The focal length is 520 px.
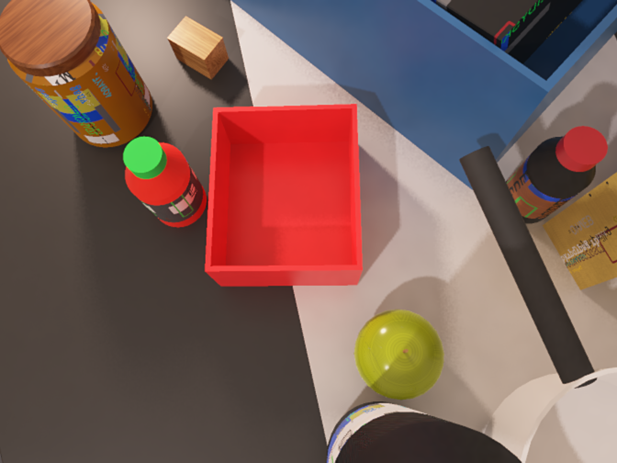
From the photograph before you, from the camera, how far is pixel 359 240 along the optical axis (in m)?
0.41

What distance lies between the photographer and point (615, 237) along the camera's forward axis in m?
0.39

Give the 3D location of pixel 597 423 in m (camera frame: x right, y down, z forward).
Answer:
(0.231, 0.154, 0.426)

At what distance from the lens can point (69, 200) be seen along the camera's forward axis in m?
0.50

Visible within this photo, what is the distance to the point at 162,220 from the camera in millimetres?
479

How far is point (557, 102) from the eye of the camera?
20.08 inches

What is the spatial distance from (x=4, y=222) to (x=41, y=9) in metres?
0.21

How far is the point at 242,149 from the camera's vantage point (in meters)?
0.50

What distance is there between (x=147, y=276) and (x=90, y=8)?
0.23 metres

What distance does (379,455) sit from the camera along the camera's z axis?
205 millimetres

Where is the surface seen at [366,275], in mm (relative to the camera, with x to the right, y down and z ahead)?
(52, 39, 468)

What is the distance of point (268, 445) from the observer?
17.01 inches

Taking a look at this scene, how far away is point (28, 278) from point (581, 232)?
1.590ft

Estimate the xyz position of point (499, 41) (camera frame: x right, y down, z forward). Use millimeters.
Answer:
(120, -119, 332)

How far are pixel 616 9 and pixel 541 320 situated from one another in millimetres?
206

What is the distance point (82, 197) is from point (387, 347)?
32.3cm

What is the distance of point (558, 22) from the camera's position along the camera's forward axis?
0.39 meters

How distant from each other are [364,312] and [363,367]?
6.7 cm
